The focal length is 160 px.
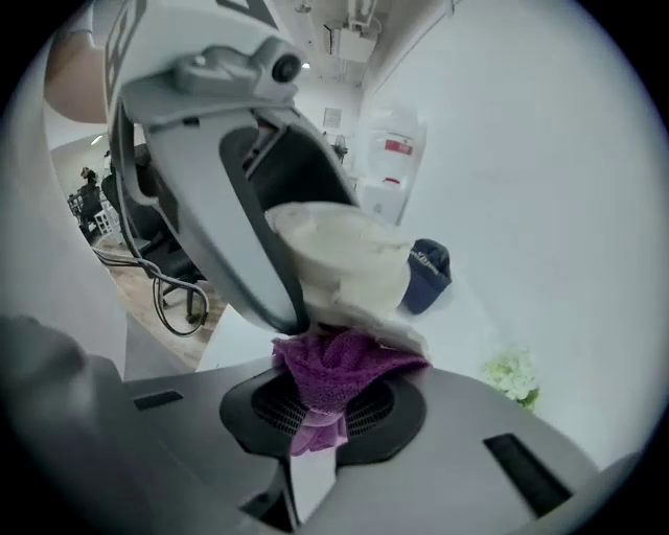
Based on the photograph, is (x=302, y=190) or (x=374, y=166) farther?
(x=374, y=166)

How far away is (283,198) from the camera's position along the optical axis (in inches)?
5.13

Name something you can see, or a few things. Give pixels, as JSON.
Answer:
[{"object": "cloth", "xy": [336, 369]}]

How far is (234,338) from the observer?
200mm

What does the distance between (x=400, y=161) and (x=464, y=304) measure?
2.782 feet

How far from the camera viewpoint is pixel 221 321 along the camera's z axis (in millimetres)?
214

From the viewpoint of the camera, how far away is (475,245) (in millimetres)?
413

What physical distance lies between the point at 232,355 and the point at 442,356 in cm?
33.3

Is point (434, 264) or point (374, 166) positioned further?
point (374, 166)

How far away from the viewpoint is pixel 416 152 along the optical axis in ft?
2.436

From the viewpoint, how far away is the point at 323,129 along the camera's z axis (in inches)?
126.71

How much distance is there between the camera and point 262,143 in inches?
3.80

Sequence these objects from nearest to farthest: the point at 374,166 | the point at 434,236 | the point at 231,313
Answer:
the point at 231,313, the point at 434,236, the point at 374,166

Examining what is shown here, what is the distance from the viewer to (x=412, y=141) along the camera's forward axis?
705 mm

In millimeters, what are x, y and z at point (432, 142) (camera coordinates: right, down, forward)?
(509, -654, 623)

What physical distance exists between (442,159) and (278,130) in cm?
81.7

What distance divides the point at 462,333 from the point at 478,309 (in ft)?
0.405

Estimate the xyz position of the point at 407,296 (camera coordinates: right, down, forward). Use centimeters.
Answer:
(13.7, 5.5, 28.3)
